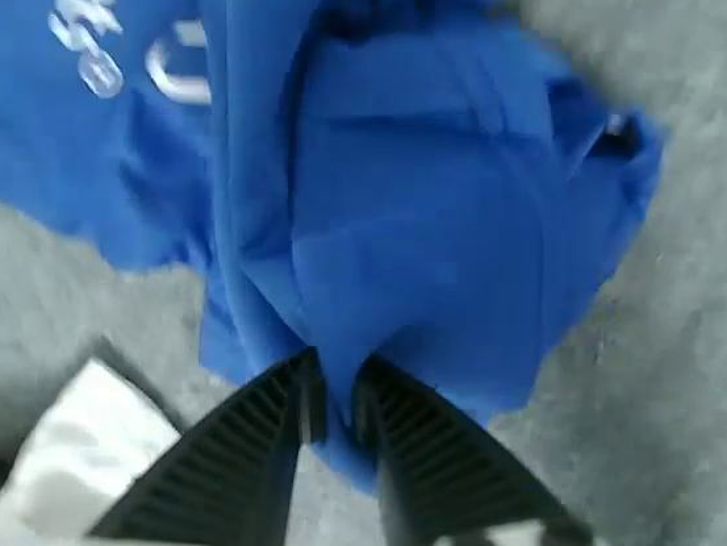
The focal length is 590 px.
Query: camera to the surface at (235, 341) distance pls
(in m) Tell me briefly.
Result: Somewhere near 0.225 m.
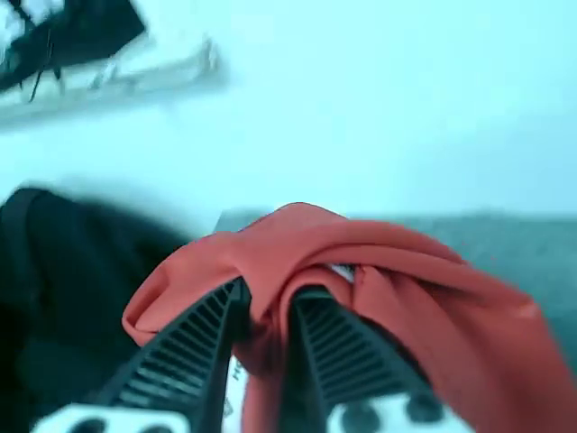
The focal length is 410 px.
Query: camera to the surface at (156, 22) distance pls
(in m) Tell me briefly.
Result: Somewhere near 0.463 m.
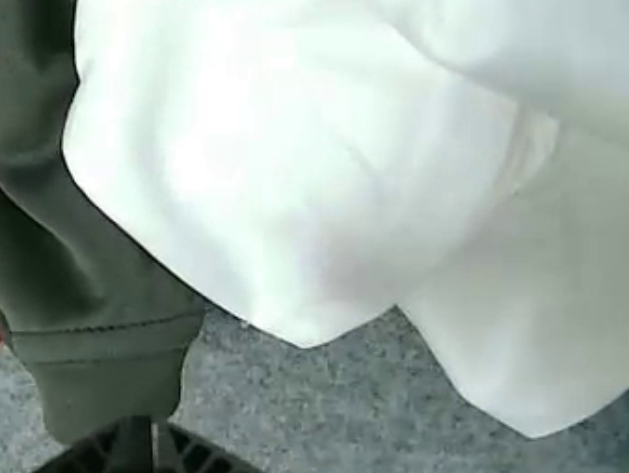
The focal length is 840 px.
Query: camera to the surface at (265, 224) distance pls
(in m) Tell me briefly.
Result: Somewhere near 0.175 m.
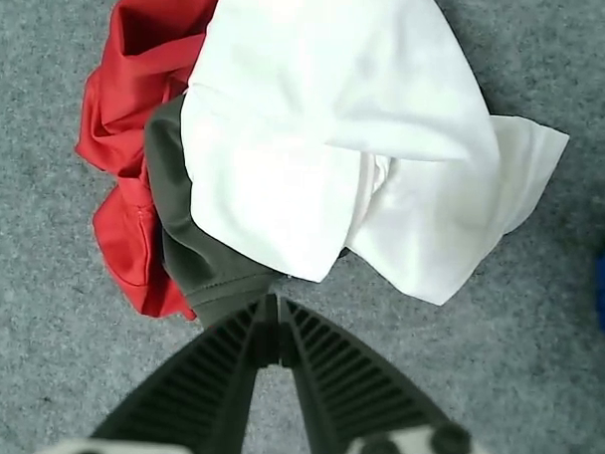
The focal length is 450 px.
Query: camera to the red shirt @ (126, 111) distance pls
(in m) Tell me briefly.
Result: Somewhere near 0.267 m.
